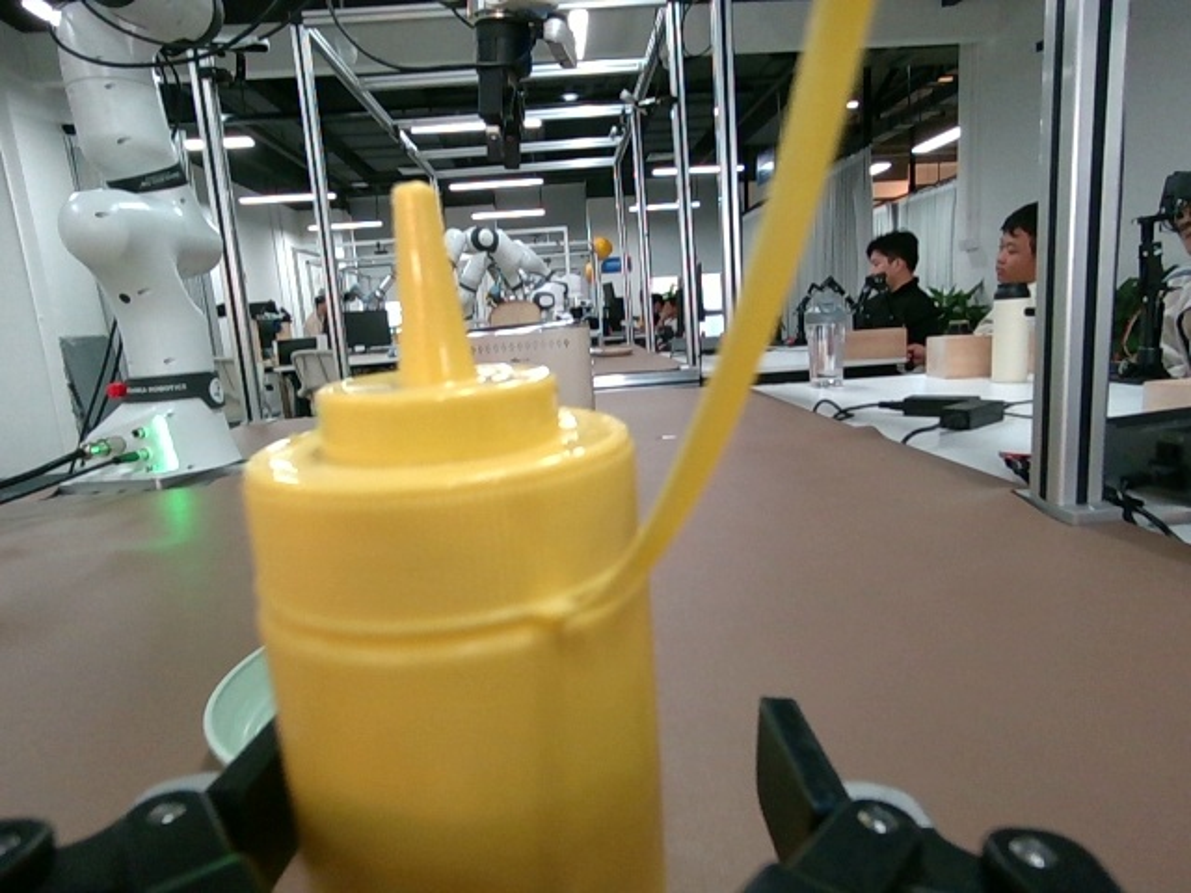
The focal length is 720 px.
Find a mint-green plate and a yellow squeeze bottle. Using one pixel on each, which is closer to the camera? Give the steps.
Mint-green plate: pixel (233, 707), depth ≈ 32.5 cm
Yellow squeeze bottle: pixel (456, 614), depth ≈ 9.0 cm
Comparison: 9.0 < 32.5
Closer to the camera: yellow squeeze bottle
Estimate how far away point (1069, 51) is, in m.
0.529
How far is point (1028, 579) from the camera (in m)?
0.459
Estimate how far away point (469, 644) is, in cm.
9.1
